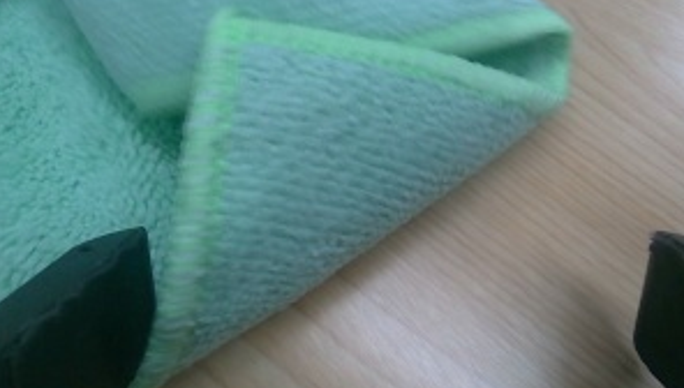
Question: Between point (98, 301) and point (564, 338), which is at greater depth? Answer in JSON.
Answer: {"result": "point (564, 338)"}

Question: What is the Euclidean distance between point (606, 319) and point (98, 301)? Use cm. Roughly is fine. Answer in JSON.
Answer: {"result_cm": 9}

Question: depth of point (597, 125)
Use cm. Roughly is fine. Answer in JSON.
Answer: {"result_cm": 12}

